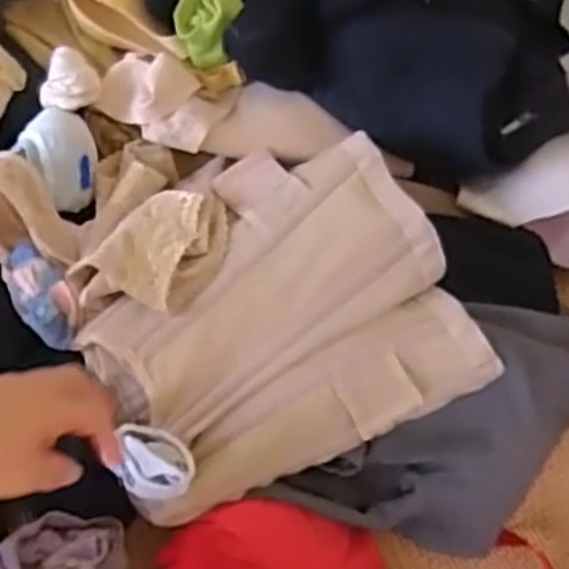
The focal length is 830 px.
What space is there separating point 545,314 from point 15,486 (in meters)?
0.430

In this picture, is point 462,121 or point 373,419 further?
point 462,121

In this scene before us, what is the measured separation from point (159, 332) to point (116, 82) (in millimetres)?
237

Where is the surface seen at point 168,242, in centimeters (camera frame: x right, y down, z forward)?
(-9.0, -3.3, 63.1)

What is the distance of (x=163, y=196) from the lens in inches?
25.66

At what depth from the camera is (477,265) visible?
67.1 centimetres

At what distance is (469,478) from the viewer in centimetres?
63.1

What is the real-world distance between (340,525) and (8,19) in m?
0.531

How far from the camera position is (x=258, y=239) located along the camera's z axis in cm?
64.1

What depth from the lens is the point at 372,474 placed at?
667 millimetres

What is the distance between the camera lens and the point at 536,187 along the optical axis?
0.706m

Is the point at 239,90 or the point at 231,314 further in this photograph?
the point at 239,90

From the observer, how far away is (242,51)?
67.7 cm

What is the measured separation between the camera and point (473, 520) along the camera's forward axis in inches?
25.55

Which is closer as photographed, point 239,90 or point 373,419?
point 373,419

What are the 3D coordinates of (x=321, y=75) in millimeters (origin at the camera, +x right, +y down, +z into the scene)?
(32, -183, 723)

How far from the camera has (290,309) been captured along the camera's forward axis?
632 mm

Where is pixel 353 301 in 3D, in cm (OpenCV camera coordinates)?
(5.2, 1.2, 62.8)

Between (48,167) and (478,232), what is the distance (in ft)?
1.166

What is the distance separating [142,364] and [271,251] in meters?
0.131

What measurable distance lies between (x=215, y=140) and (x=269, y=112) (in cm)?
5.5
